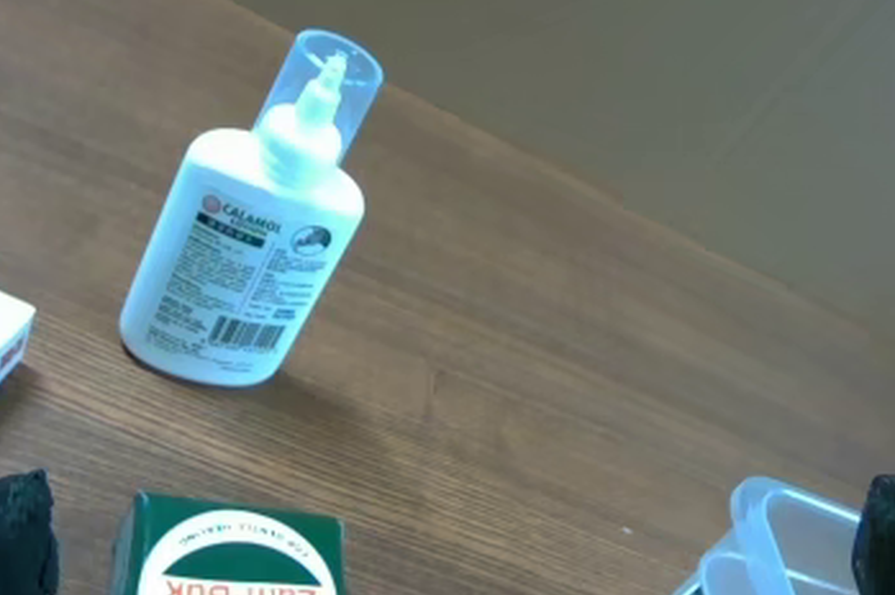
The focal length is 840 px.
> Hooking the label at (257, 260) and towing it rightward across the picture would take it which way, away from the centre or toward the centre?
Toward the centre.
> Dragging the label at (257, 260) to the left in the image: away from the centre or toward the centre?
Away from the centre.
